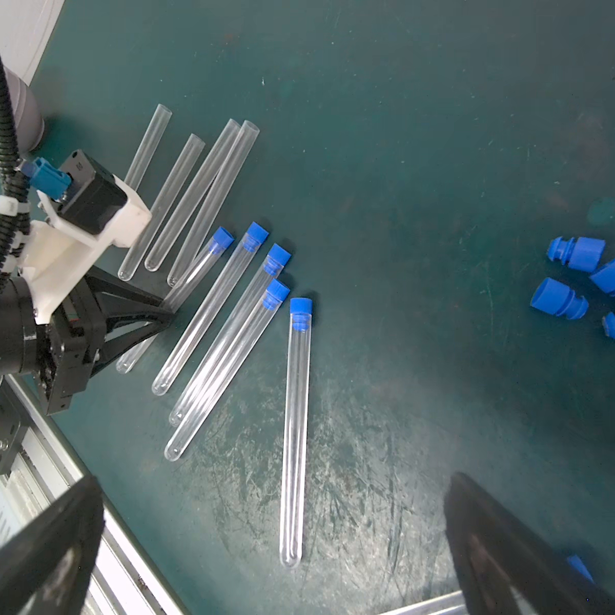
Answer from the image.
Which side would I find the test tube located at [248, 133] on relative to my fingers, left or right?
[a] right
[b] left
b
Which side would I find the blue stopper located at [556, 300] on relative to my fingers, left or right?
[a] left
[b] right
b
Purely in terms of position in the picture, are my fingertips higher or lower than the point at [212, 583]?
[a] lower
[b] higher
b
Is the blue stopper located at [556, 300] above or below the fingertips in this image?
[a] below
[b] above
b
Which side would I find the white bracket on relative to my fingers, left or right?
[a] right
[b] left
b
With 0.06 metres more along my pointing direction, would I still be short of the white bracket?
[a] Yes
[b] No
a
